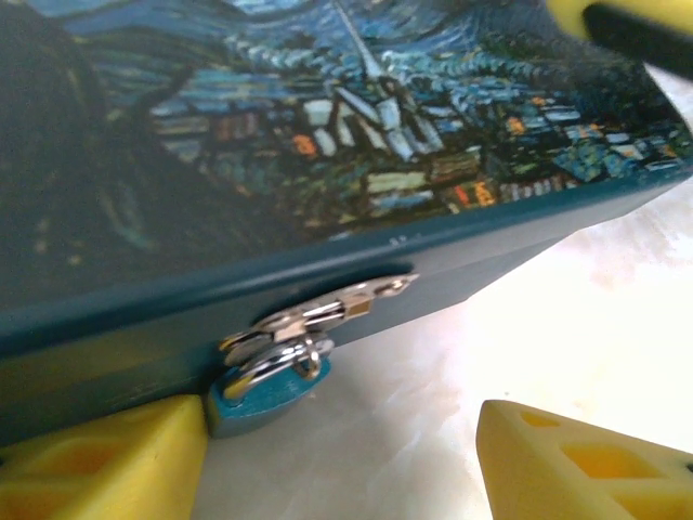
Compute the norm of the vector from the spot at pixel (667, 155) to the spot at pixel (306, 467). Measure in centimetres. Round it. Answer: Approx. 10 cm.
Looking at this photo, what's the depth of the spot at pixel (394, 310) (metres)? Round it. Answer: Approx. 0.10 m.
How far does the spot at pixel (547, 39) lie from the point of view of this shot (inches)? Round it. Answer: Approx. 3 in.
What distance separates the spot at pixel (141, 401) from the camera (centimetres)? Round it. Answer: Approx. 8 cm.
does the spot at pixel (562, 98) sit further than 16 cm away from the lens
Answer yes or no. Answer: No.
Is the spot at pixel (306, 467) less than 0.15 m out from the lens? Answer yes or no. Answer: Yes.
